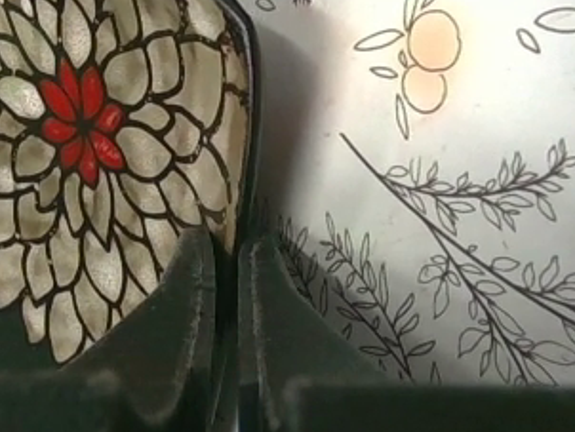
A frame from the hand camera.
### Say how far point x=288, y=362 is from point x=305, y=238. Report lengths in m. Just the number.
0.063

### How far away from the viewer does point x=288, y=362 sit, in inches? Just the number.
3.3

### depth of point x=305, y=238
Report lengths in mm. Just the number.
145

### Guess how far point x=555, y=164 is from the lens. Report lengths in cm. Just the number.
10.6

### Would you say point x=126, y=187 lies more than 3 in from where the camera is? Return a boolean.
True

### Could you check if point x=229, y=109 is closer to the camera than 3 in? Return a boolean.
False

